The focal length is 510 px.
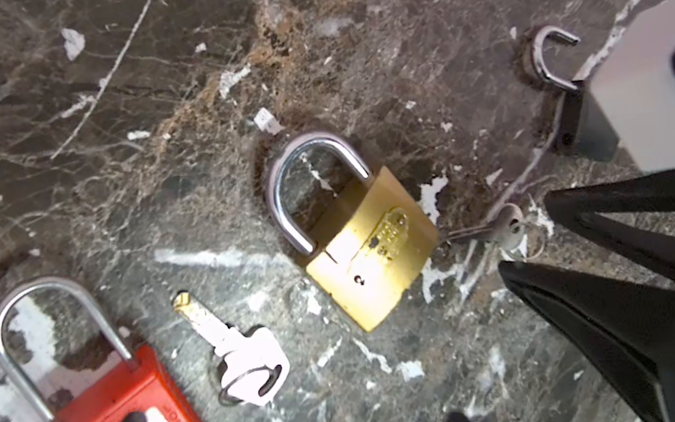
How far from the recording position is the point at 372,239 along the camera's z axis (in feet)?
0.631

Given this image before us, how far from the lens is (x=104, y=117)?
155 mm

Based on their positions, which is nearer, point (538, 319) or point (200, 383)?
point (200, 383)

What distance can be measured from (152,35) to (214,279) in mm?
82

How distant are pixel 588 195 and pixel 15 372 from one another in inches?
8.27

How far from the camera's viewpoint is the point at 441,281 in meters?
0.236

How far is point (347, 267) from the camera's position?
0.624 ft

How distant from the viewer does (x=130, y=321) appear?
17.2 cm

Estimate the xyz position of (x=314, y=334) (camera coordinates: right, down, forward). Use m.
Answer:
(-0.010, 0.044, 0.209)

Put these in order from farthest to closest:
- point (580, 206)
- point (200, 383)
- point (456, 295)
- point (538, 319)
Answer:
1. point (538, 319)
2. point (456, 295)
3. point (580, 206)
4. point (200, 383)

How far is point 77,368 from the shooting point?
167 millimetres

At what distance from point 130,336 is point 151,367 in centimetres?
1.7

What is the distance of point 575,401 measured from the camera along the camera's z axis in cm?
29.6

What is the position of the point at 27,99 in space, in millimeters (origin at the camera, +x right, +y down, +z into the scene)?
(-93, -31, 144)

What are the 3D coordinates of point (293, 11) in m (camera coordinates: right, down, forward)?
(-0.017, -0.068, 0.178)

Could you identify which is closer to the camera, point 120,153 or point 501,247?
point 120,153

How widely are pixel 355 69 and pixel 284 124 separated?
0.036 metres

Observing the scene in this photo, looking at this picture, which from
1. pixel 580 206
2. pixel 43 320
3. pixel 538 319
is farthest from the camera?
pixel 538 319

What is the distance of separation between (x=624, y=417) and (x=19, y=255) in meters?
0.321

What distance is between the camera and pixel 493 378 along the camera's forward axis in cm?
26.2

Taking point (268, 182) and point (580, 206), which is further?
point (580, 206)

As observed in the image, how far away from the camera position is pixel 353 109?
0.198m

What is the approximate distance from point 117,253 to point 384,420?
13.4 cm
